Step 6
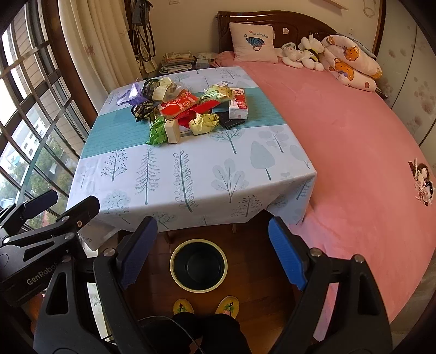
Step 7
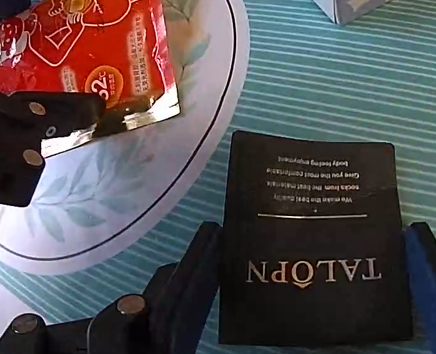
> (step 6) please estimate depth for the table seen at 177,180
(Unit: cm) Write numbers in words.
thirty-nine centimetres
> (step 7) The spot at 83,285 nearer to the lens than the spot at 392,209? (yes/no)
no
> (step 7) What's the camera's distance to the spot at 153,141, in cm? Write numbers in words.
eighteen centimetres
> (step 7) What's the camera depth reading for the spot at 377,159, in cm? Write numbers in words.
thirteen centimetres
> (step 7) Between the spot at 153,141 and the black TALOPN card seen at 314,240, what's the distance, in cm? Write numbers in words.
nine centimetres
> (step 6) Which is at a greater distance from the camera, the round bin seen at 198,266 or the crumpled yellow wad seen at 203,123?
the round bin
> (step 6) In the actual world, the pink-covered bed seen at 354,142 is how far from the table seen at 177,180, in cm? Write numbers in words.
ninety centimetres
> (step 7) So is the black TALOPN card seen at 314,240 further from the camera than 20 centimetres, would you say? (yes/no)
no
